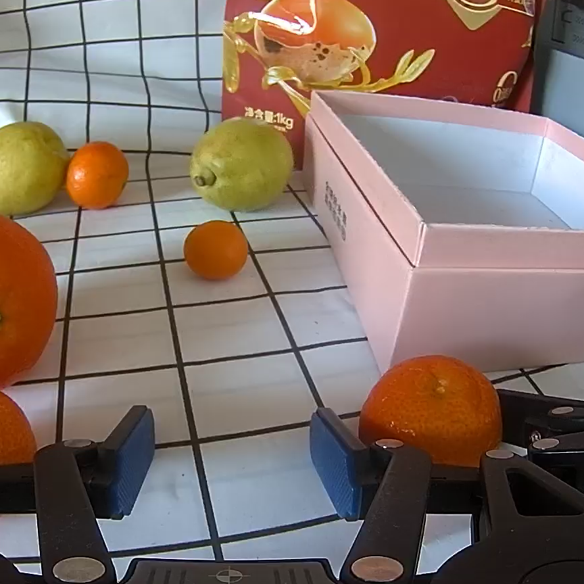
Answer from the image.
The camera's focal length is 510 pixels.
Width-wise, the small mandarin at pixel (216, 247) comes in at 30 mm.
